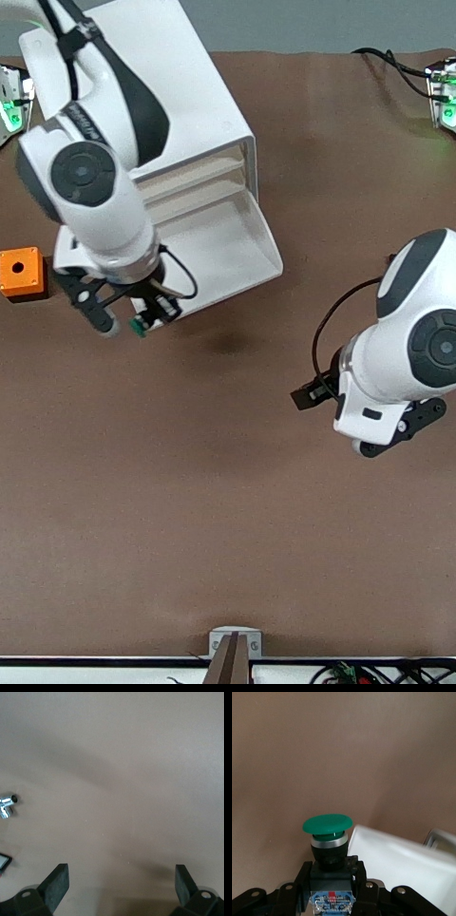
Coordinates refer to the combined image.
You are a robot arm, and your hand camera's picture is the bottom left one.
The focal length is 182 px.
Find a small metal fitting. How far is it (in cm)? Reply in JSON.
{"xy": [1, 804], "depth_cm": 30.6}
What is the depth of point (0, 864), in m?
0.351
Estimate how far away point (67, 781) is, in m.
0.312
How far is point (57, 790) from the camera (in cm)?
31.7
